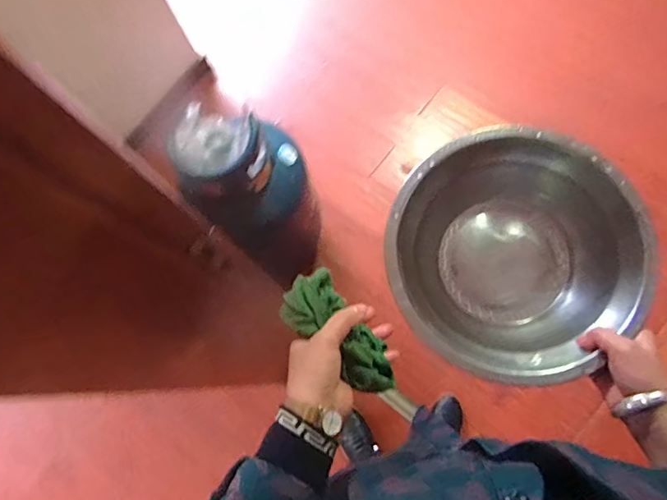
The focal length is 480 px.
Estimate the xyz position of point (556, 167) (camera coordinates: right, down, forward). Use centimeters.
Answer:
(25.6, -9.5, 54.4)

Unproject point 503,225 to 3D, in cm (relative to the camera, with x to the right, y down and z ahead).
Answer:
(20.7, -3.0, 57.8)

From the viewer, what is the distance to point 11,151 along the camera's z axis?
0.237 m

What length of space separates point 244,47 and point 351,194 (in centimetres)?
63.5

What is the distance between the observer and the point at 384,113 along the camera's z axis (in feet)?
4.859

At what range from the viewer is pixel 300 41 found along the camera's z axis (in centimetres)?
160.3

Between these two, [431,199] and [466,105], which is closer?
[431,199]

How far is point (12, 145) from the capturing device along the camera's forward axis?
0.776ft

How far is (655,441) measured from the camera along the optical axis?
1.399 feet

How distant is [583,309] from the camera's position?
52.3cm

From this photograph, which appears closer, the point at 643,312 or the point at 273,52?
the point at 643,312

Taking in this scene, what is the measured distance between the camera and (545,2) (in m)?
1.570

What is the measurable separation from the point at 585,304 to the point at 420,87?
1.143 m

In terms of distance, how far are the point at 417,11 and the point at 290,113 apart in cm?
61.0

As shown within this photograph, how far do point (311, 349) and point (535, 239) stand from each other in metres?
0.311

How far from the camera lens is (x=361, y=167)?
4.762 ft

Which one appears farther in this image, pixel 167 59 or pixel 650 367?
pixel 167 59

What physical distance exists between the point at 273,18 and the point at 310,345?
145.2 centimetres

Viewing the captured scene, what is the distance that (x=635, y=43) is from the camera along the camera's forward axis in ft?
4.801

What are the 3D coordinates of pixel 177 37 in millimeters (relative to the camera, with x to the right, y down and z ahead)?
(-451, -618, 1380)

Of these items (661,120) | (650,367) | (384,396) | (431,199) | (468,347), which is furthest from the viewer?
(661,120)

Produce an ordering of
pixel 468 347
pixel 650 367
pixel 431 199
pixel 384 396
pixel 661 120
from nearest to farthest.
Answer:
pixel 650 367, pixel 468 347, pixel 431 199, pixel 384 396, pixel 661 120

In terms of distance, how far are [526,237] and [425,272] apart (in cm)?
13.4
